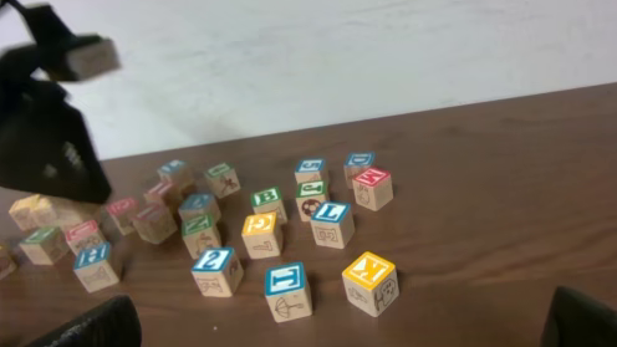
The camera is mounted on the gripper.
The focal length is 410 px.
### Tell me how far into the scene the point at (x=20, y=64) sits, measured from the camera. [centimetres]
27.7 cm

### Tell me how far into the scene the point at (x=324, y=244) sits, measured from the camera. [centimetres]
37.7 cm

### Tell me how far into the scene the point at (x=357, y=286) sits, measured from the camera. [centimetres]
29.0 cm

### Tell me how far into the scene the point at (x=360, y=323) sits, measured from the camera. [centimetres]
29.2 cm

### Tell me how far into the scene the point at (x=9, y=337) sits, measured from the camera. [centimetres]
36.5 cm

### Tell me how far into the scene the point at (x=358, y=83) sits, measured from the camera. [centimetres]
59.0 cm

